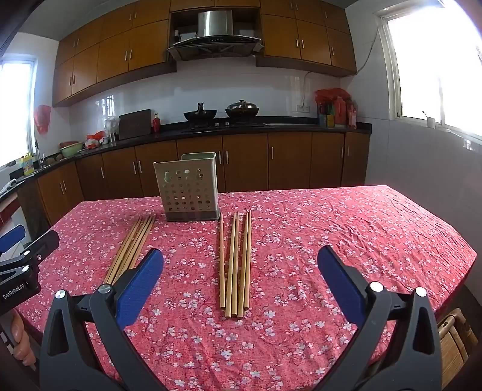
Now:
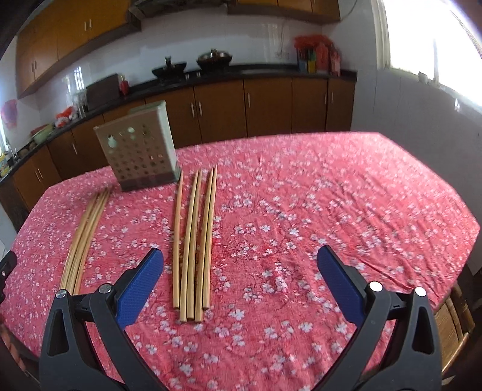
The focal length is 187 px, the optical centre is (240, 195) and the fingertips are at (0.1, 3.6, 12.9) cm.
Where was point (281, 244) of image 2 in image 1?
[302, 269]
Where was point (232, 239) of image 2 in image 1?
[265, 264]
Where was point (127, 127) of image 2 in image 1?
[184, 168]
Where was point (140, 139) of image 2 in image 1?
[193, 180]
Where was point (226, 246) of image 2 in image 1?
[261, 268]
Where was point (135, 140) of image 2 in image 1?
[188, 180]
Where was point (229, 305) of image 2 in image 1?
[264, 307]
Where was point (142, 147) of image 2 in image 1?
[193, 187]
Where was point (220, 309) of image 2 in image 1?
[257, 310]
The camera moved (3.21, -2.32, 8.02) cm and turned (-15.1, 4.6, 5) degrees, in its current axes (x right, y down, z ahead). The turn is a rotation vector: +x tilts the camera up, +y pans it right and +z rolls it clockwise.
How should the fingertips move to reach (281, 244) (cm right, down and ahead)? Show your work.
Match in image 1: (302, 269)
Lens distortion: too large to triangulate
Depth ≈ 20.7 cm
Right of the camera ≈ 4.7 cm
Down from the camera ≈ 5.7 cm
Offset = (right, down, depth) - fingertips = (4.7, 5.7, 20.7) - (0.1, 3.6, 12.9) = (4.6, 2.1, 7.8) cm
Between the fingers? no
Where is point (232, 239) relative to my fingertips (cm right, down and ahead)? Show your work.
Match in image 1: (265, 264)
Lens distortion: too large to triangulate
Depth ≈ 22.0 cm
Right of the camera = (x - centre x) · depth / focal length = (232 - 240) · 22.0 / 187 = -0.9 cm
Down from the camera = (y - centre y) · depth / focal length = (239 - 195) · 22.0 / 187 = 5.2 cm
Offset = (right, down, depth) - fingertips = (-0.9, 5.2, 22.0) - (0.1, 3.6, 12.9) = (-1.0, 1.6, 9.1) cm
Between the fingers? no
